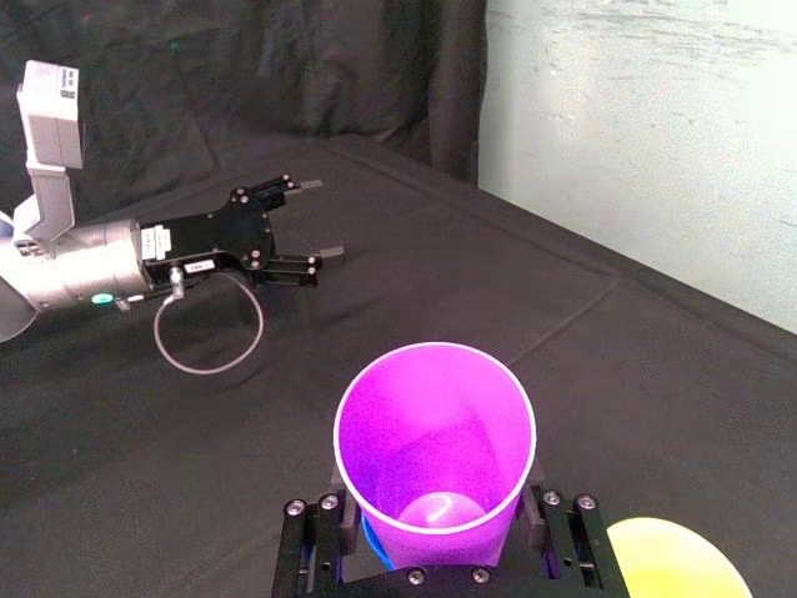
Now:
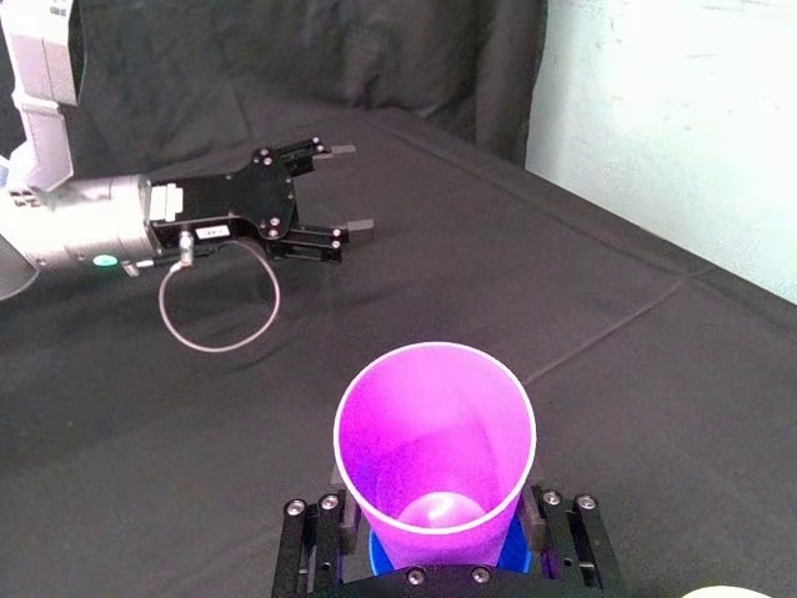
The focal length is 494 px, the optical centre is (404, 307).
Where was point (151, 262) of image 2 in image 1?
[141, 297]
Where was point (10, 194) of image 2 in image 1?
[16, 245]
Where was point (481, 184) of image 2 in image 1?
[438, 203]
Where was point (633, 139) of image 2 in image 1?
[574, 152]
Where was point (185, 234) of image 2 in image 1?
[175, 269]
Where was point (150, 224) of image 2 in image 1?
[143, 263]
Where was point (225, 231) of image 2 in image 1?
[210, 265]
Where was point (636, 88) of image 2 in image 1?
[572, 106]
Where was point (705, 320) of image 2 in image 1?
[637, 314]
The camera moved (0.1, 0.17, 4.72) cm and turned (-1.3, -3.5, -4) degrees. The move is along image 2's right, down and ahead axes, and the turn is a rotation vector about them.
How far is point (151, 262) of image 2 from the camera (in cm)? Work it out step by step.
Same point in image 1: (141, 297)
Lens distortion: small
Without the rotation = (141, 297) rotated by (1.3, 3.5, 4) degrees = (180, 269)
Parallax in x = 180 - 151 = 29 px
Pixels from centre = 180 - 404 = -224 px
Depth = (focal length × move right - pixels from centre × move ahead) / parallax = (494 × 0.1 - (-224) × 4.72) / 29 = (49.4 - (-1057.28)) / 29 = 1106.68 / 29 = 38.2 cm
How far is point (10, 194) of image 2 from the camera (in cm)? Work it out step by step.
Same point in image 1: (16, 245)
Lens distortion: small
Without the rotation = (16, 245) rotated by (1.3, 3.5, 4) degrees = (67, 212)
Parallax in x = 67 - 10 = 57 px
Pixels from centre = 67 - 404 = -337 px
Depth = (focal length × move right - pixels from centre × move ahead) / parallax = (494 × 0.1 - (-337) × 4.72) / 57 = (49.4 - (-1590.64)) / 57 = 1640.04 / 57 = 28.8 cm
